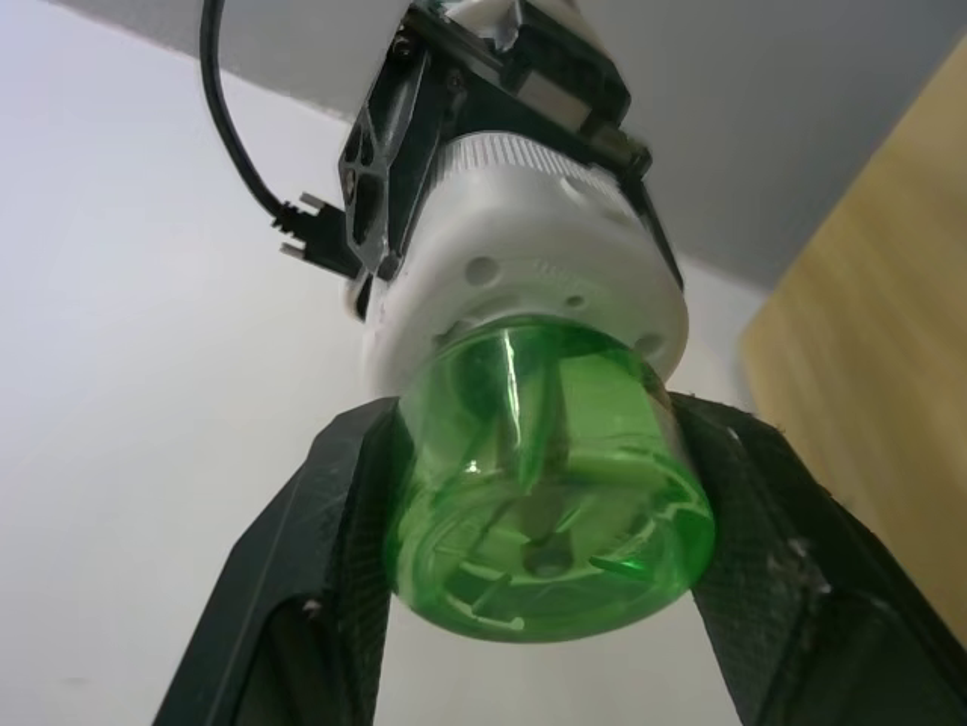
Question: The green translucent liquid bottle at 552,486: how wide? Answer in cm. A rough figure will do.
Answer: 4

